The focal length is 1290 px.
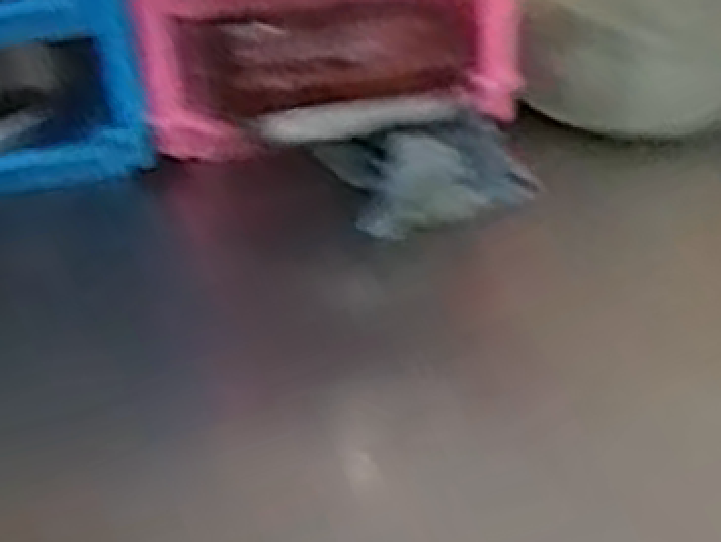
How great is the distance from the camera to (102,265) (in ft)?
3.510

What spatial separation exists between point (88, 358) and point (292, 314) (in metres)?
0.180

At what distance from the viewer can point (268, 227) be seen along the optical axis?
1062 mm

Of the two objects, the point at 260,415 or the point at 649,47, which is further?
the point at 260,415

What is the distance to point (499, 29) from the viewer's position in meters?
1.025

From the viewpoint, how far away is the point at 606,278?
1072 millimetres

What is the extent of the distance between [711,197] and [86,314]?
523 millimetres

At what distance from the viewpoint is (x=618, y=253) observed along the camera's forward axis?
1070mm

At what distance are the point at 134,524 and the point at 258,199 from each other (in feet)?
0.979

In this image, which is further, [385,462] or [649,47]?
[385,462]

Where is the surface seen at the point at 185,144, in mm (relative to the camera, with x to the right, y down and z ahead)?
(-141, -102, 1032)

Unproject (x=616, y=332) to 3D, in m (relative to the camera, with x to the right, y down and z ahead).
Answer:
(0.209, 0.050, 1.075)

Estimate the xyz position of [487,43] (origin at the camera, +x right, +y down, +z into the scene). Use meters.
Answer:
(0.101, -0.182, 1.038)

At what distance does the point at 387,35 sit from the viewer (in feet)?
3.418

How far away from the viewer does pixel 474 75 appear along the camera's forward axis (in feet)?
3.423

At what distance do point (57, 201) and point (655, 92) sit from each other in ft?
1.597

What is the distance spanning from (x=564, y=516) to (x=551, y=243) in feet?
0.748

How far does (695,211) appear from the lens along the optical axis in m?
1.062

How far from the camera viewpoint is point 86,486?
109.3 cm

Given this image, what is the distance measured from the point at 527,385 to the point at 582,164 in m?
0.188
